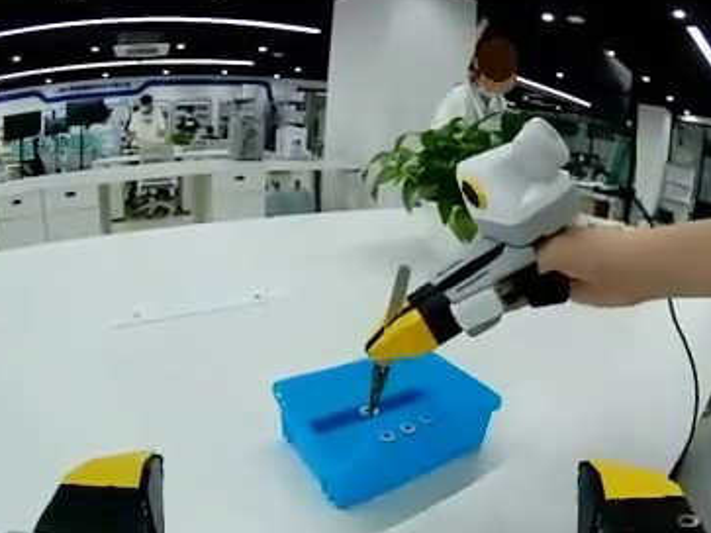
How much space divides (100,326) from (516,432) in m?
0.548

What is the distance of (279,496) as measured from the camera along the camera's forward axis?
0.280 metres

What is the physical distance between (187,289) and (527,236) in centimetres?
57.8

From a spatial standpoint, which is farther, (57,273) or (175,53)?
(175,53)

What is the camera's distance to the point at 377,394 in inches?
11.85

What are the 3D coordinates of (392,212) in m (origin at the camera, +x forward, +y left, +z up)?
(1.358, -0.124, 0.179)

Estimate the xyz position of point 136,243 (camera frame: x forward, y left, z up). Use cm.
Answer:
(89.8, 53.2, 5.2)

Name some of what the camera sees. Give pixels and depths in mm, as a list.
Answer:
- potted plant [429, 167]: 793 mm
- tweezers [379, 379]: 294 mm
- container [333, 467]: 255 mm

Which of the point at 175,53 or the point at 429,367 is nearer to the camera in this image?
the point at 429,367

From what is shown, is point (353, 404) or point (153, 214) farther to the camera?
point (153, 214)

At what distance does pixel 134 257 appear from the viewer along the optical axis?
800 millimetres

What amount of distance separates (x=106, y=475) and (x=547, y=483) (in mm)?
331

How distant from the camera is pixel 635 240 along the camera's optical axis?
0.234m

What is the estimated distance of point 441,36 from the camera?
3048 millimetres

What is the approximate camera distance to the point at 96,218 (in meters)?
2.230

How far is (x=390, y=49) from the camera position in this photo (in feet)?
9.537

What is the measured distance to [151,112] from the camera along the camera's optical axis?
4.875 metres

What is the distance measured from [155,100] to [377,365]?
237.72 inches
